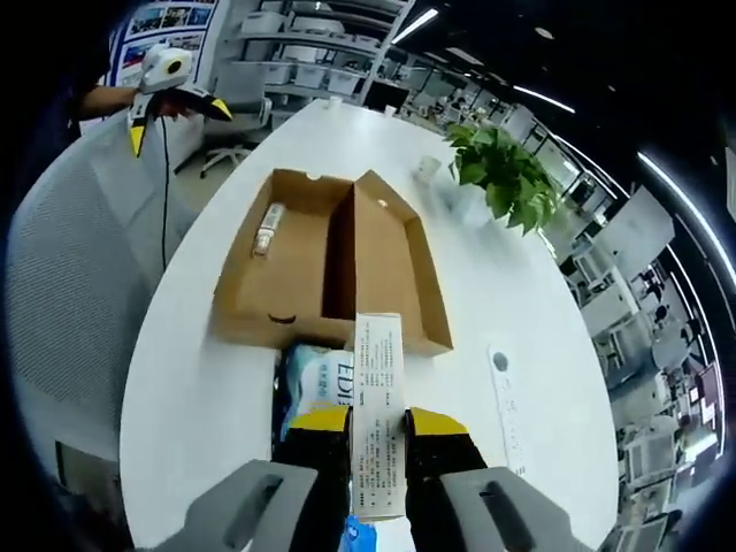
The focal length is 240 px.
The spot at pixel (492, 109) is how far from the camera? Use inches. about 179.0 inches
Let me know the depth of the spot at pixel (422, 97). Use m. about 4.372 metres
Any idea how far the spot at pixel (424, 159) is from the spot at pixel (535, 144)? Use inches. about 258.6 inches
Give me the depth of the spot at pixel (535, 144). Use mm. about 4544 millimetres
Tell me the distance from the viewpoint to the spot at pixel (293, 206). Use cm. about 43.0 centimetres
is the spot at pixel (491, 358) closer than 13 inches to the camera no
